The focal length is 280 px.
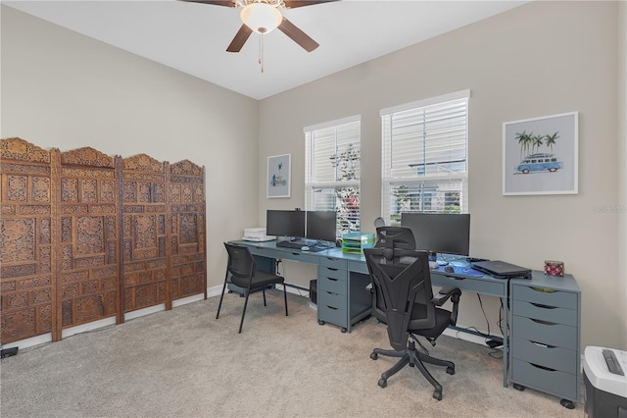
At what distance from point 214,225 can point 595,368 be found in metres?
4.06

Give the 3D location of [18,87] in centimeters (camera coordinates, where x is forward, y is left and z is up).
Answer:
(260, 273, 112)

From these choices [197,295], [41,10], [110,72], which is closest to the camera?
[41,10]

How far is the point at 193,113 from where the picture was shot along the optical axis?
3.95 metres

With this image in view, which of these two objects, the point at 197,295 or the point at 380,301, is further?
the point at 197,295

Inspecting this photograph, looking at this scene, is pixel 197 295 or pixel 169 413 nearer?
pixel 169 413

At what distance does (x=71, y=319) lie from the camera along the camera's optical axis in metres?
2.86

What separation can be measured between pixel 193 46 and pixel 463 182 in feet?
10.9

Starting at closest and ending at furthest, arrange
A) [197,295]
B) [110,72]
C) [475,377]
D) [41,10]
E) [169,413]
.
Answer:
1. [169,413]
2. [475,377]
3. [41,10]
4. [110,72]
5. [197,295]

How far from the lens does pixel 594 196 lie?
7.30ft

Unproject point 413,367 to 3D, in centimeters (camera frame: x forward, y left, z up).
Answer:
(230, -82, -130)

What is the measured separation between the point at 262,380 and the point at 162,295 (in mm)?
2075

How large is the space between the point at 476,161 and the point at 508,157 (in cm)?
27

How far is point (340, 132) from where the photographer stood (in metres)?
3.87

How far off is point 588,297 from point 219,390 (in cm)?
294

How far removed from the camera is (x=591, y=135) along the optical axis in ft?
7.34

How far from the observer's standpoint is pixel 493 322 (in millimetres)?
2676

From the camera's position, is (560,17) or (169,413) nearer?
(169,413)

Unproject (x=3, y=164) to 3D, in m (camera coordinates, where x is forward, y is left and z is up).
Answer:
(2.50, 2.76, 0.40)

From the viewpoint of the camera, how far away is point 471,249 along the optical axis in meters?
2.79

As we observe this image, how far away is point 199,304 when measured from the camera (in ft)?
12.4

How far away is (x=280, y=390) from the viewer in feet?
6.71

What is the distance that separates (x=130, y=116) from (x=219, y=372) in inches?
118
